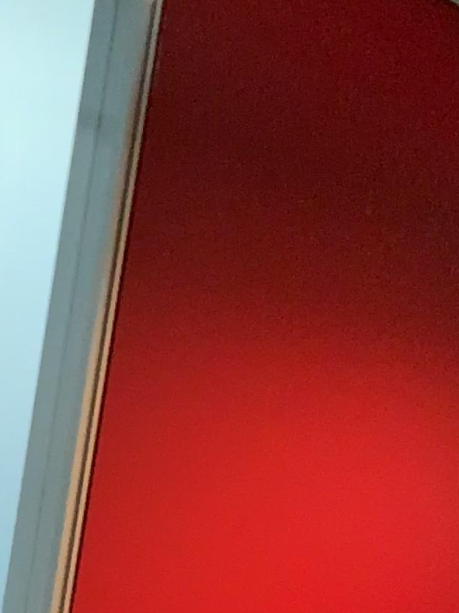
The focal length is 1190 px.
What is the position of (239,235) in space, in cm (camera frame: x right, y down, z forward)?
(1, -9, 156)

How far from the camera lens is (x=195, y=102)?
4.80ft

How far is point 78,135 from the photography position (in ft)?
4.62

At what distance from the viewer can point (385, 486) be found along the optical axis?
6.33 feet

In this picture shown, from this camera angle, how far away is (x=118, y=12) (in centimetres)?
140

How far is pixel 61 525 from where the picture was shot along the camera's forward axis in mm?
1363

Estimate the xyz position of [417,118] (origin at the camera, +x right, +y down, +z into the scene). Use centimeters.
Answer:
(29, -29, 188)

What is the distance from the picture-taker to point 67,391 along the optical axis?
1360 millimetres

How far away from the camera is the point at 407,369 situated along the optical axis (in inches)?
76.4

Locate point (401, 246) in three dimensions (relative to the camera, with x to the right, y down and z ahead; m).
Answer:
(0.27, -0.09, 1.88)

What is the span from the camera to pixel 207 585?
5.18 ft

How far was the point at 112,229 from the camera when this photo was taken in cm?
139
